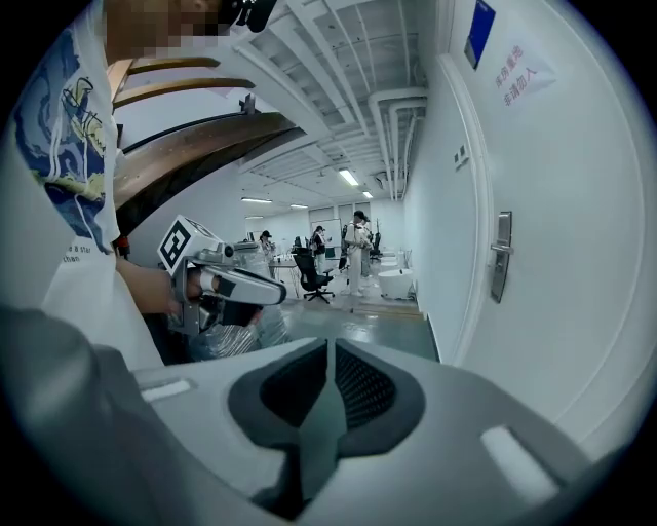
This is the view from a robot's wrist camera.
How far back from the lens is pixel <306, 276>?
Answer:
Looks like 274 cm.
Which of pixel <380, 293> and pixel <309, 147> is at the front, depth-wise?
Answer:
Pixel <309, 147> is closest.
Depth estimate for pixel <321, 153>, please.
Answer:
Roughly 245 cm.
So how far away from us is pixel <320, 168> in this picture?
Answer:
Maybe 303 cm.
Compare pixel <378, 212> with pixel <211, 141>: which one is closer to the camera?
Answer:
Pixel <211, 141> sits closer.
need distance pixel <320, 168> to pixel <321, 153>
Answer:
About 58 cm.
